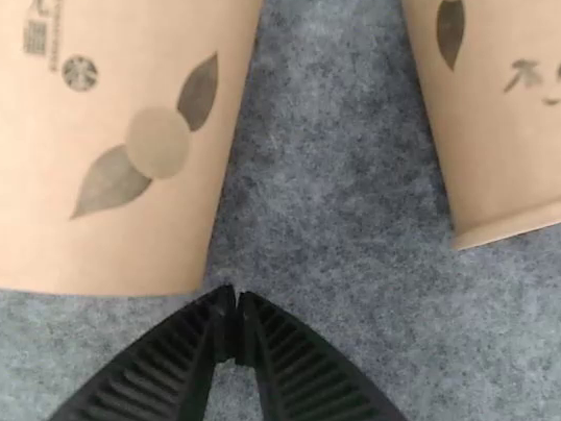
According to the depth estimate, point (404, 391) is 13.9 centimeters from the camera.
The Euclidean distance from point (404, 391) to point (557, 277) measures 5.8 centimeters.
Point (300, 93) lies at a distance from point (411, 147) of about 3.7 centimeters.
